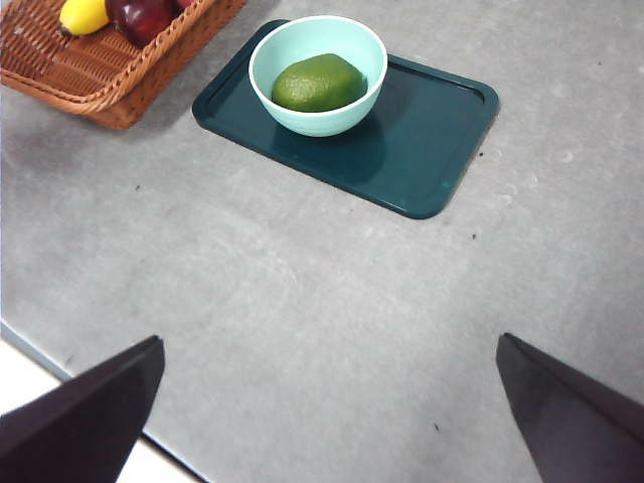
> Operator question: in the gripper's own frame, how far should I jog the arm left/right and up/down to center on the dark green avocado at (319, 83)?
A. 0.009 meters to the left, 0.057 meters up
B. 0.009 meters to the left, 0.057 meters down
A
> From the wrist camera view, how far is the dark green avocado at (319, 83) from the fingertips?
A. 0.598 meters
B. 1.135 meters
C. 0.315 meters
C
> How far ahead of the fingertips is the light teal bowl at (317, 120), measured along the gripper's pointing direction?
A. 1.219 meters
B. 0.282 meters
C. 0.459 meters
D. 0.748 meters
B
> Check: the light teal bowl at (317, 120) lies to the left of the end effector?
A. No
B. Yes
B
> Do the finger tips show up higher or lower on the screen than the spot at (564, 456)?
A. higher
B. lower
A
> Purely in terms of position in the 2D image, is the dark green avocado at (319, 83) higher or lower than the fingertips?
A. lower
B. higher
B
